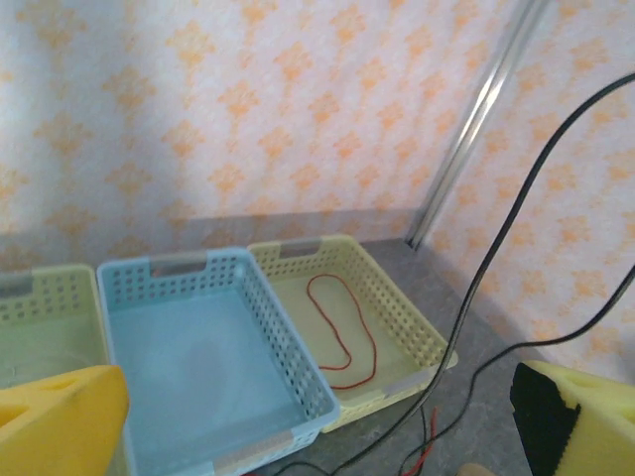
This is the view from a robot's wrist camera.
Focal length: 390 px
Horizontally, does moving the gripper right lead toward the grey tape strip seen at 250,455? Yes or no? no
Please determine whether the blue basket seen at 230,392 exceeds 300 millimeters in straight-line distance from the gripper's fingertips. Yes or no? yes
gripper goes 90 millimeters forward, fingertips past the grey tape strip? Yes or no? no
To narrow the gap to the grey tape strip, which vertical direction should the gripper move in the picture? down
